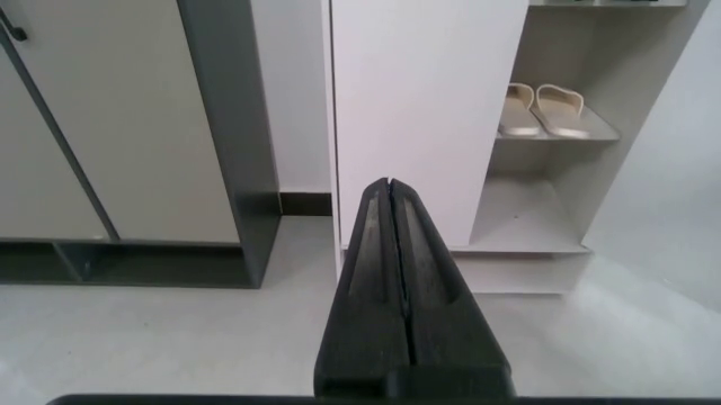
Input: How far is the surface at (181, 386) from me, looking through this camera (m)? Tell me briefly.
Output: Around 0.71 meters.
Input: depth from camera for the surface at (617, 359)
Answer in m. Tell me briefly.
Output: It's roughly 0.77 meters from the lens.
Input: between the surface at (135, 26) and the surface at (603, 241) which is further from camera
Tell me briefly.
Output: The surface at (603, 241) is the more distant one.
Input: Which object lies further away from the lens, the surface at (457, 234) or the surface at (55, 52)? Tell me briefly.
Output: The surface at (457, 234) is the more distant one.
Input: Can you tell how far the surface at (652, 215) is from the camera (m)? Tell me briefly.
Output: Close to 0.66 meters.
